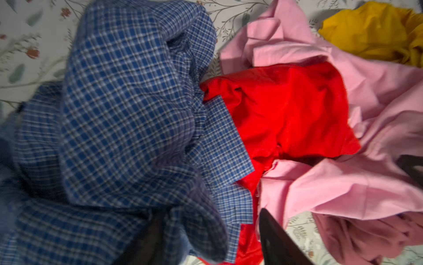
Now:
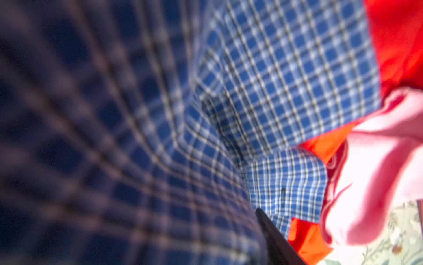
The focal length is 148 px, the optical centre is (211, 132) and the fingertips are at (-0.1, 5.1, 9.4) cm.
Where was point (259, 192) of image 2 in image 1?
[223, 211]
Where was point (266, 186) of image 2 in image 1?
[225, 206]
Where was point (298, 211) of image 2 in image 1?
[243, 219]
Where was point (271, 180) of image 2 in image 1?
[227, 202]
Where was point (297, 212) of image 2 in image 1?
[242, 220]
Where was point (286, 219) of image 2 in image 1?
[238, 226]
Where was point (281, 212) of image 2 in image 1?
[235, 222]
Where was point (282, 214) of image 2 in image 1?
[235, 223]
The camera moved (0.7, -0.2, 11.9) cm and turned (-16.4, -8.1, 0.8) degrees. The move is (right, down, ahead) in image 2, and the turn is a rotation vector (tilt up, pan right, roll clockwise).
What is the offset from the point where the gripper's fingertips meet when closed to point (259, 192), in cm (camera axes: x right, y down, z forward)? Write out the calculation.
Same point in image 1: (223, 211)
Lens distortion: small, but non-square pixels can throw off triangulation
Depth ≈ 10.6 cm
Right of the camera ≈ 3.4 cm
Down from the camera ≈ 4.0 cm
Offset = (right, down, depth) - fingertips = (3.4, 4.0, 10.6) - (-0.1, 5.1, 9.4) = (3.5, -1.1, 1.2) cm
Between the fingers? no
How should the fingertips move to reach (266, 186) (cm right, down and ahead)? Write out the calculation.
Same point in image 1: (225, 206)
Lens distortion: small, but non-square pixels can throw off triangulation
Depth ≈ 10.4 cm
Right of the camera ≈ 3.8 cm
Down from the camera ≈ 3.5 cm
Offset = (right, down, depth) - fingertips = (3.8, 3.5, 10.4) - (-0.1, 5.1, 9.4) = (3.9, -1.6, 1.0) cm
Between the fingers? no
